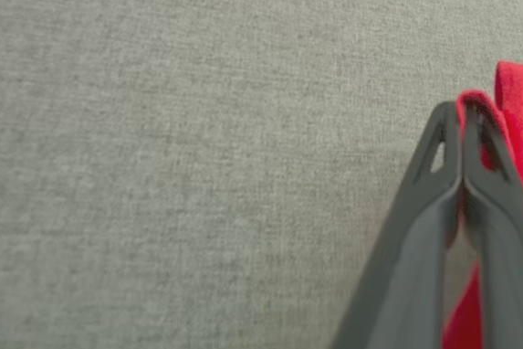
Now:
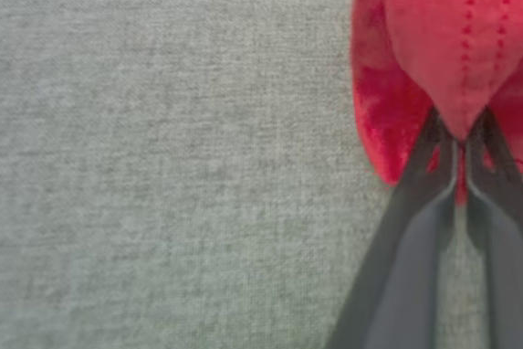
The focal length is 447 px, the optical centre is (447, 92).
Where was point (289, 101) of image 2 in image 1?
[293, 201]
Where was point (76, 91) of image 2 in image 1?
[95, 173]
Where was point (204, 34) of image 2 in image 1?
[218, 127]
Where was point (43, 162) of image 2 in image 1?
[66, 243]
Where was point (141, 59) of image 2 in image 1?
[158, 146]
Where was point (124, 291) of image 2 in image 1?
out of view
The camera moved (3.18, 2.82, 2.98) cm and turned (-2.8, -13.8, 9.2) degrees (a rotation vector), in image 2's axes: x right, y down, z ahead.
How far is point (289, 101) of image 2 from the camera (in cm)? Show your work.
Match in image 1: (293, 201)
Lens distortion: small
Without the rotation = (293, 201) rotated by (2.8, 13.8, -9.2) degrees = (423, 187)
Parallax in x = 423 − 289 = 134 px
Pixels from centre = 423 − 447 = -24 px
Depth = (focal length × move right − pixels from centre × move ahead) / parallax = (447 × 3.18 − (-24) × 2.98) / 134 = (1421.46 − (-71.52)) / 134 = 1492.98 / 134 = 11.1 cm
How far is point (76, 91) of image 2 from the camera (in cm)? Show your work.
Match in image 1: (95, 173)
Lens distortion: too large to triangulate
Depth by eye ≈ 10.7 cm
